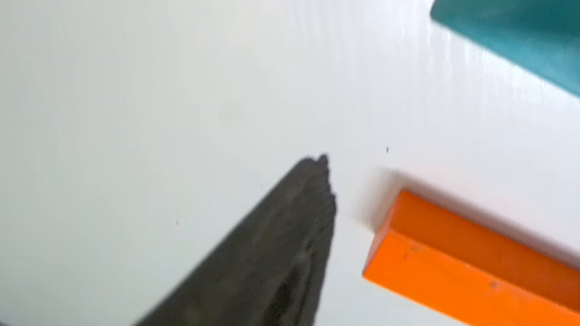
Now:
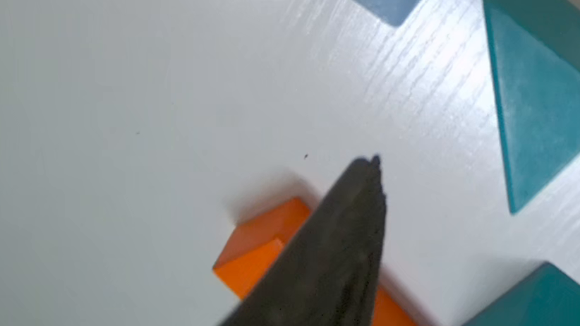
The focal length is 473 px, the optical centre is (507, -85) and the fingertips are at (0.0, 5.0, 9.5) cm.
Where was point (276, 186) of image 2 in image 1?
[381, 185]
